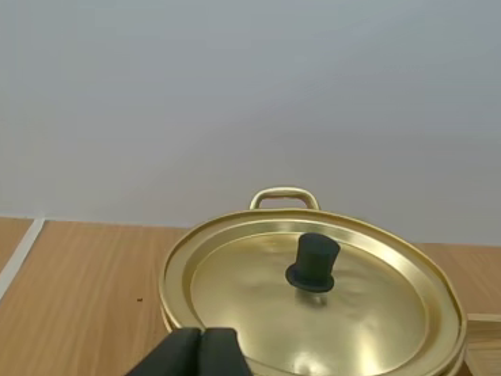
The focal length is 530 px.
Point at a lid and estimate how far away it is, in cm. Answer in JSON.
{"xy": [334, 306], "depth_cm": 27.9}
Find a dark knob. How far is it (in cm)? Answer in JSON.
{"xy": [310, 274], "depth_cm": 28.4}
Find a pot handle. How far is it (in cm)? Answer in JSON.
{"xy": [273, 193], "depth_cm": 37.7}
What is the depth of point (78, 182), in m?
0.47
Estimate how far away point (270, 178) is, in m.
0.48
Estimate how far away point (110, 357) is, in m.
0.34
